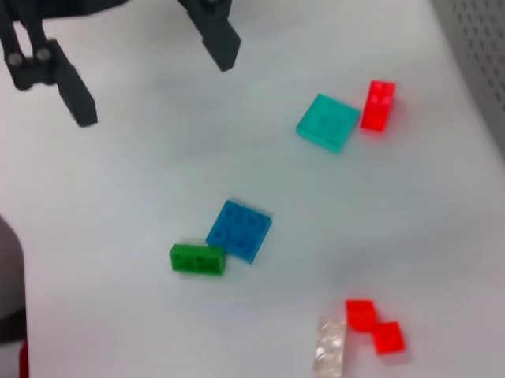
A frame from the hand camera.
1. For an observer opposite the camera and looking at it, does the blue block at (239, 230) appear to the right of the small red block at (388, 339)?
yes
2. Someone mistakenly called the bigger of these two the smaller one. Which did they call smaller, the small red block at (388, 339) or the blue block at (239, 230)?
the blue block
3. To slide the small red block at (388, 339) away from the blue block at (239, 230), which way should I push it, left or right, from the camera's view?
right
4. Rejecting the object shown higher in the frame, which of the blue block at (239, 230) or the small red block at (388, 339) would be chosen?
the small red block
